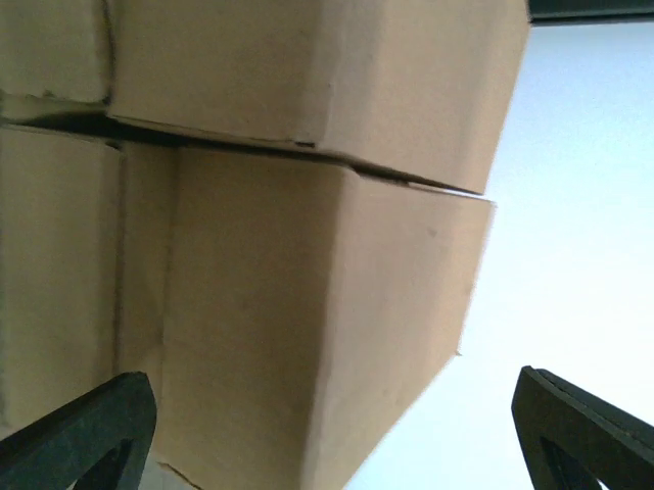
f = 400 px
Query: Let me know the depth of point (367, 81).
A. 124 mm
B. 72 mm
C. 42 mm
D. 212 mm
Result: B.
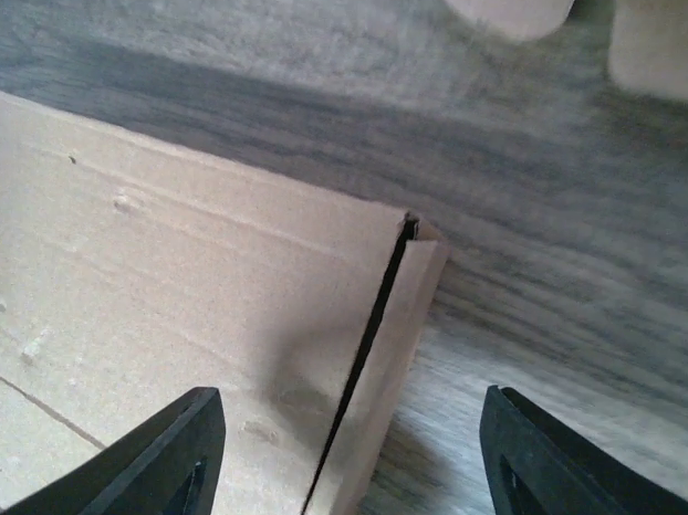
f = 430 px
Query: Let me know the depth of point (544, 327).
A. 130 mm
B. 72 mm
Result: A.
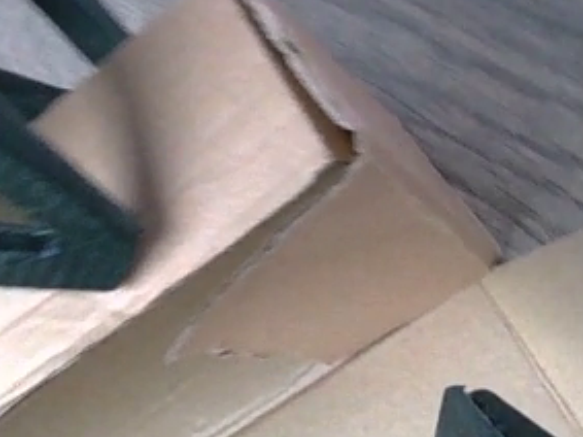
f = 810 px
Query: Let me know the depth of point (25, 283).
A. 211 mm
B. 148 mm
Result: B.
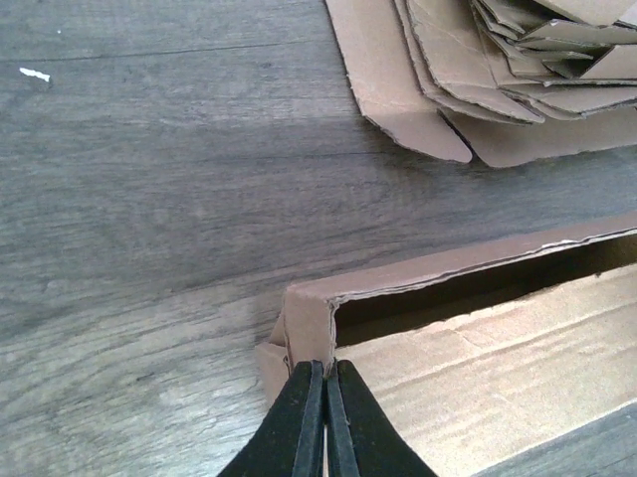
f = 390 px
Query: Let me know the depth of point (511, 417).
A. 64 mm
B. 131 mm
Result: B.
